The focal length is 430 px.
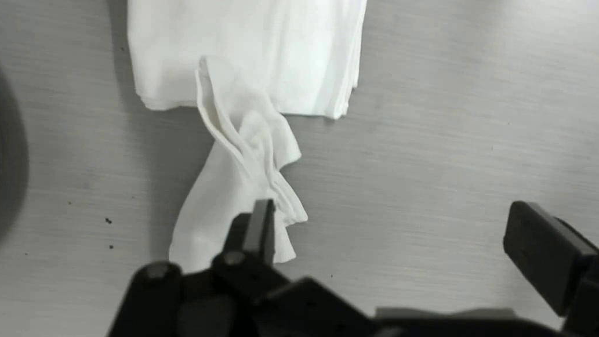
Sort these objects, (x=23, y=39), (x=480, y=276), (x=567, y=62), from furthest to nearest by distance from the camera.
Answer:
(x=480, y=276)
(x=567, y=62)
(x=23, y=39)

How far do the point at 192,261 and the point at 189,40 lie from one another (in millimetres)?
215

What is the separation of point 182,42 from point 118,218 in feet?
0.603

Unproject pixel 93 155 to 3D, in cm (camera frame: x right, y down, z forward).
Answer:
(-18.8, -1.2, 39.4)

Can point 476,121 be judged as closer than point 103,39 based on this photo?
No

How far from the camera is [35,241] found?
1.368 feet

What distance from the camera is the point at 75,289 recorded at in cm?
43.9

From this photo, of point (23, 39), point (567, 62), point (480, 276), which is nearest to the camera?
point (23, 39)

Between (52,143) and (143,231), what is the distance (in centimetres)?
11.4

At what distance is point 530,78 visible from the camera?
15.99 inches

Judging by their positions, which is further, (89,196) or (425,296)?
(425,296)

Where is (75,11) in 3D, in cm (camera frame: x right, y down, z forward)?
(-18.3, -12.8, 35.3)

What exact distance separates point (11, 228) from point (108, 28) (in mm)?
214

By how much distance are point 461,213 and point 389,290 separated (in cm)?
11.8

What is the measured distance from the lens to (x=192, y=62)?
0.358 meters

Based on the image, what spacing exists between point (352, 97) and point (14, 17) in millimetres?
288

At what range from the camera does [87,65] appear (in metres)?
0.367

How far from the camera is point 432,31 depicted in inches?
15.08

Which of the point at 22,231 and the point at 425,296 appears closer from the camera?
the point at 22,231

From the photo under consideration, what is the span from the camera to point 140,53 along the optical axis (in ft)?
1.143

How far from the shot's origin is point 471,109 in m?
0.412

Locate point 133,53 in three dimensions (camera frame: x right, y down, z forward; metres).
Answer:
(-0.135, -0.094, 0.350)

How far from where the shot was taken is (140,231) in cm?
42.5
